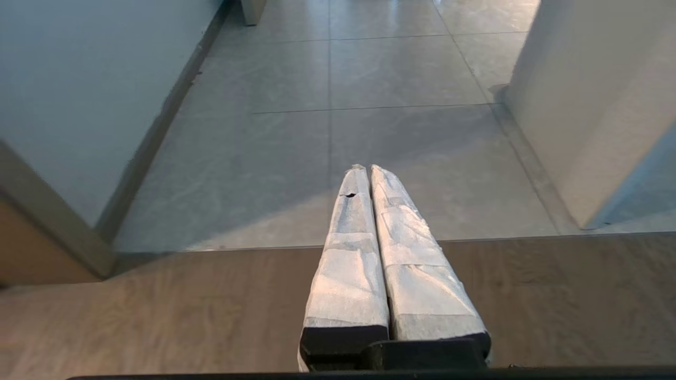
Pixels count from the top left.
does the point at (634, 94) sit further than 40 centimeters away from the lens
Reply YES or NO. YES
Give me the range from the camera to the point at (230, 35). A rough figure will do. 182 centimeters
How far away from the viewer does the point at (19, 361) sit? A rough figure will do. 75 centimeters
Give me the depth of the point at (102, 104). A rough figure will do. 95 centimeters
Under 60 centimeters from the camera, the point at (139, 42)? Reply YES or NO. NO
